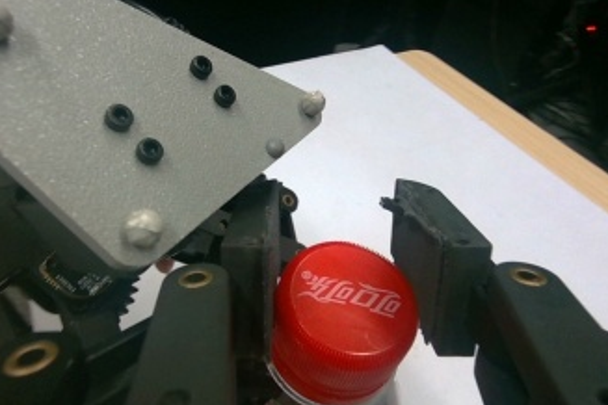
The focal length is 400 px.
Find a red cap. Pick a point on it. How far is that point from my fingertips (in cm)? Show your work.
Where the fingertips would meet: pixel (332, 220), depth ≈ 11.2 cm
Red cap: pixel (346, 314), depth ≈ 7.8 cm
Ahead = object depth - fingertip depth = 7.8 - 11.2 = -3.4 cm
Right of the fingertips ≈ 0.0 cm
Down from the fingertips ≈ 1.6 cm
Straight-line distance = sqrt(ahead^2 + right^2 + down^2) = sqrt((-3.4)^2 + 0.0^2 + 1.6^2) = 3.8 cm
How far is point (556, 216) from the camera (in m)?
0.384
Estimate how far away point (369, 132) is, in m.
0.443
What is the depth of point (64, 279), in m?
0.082
